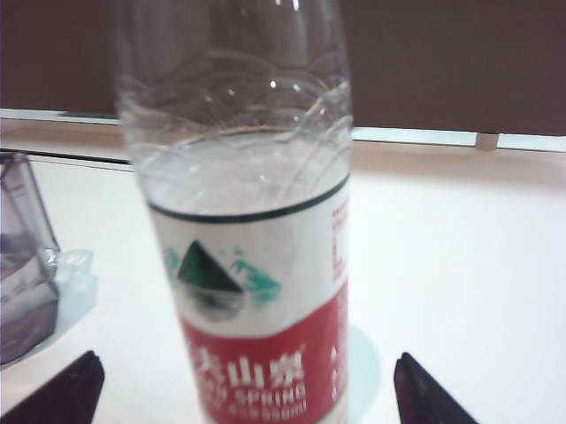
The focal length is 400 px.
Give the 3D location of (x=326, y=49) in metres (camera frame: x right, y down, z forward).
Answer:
(0.043, -0.181, 0.453)

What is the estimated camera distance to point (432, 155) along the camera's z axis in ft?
1.509

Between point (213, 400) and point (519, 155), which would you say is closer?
point (213, 400)

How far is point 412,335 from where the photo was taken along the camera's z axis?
0.228 meters

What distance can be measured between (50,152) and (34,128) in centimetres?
15.9

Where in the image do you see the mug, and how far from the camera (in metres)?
[22,266], 0.216 metres

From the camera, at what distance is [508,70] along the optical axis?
1.342 feet

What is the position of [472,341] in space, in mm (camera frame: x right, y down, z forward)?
(101, 72, 222)

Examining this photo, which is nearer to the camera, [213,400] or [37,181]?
[213,400]

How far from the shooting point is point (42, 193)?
43.1cm

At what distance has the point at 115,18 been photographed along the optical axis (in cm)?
53.1

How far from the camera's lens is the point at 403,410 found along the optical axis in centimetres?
9.4

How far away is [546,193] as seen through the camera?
1.197ft

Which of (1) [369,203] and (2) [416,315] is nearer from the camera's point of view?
(2) [416,315]

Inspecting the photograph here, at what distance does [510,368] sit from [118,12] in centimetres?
57.5

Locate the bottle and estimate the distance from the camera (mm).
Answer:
(248, 266), 104 mm

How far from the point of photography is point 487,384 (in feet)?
0.649

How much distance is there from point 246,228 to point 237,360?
48 mm

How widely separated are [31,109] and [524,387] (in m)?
0.782
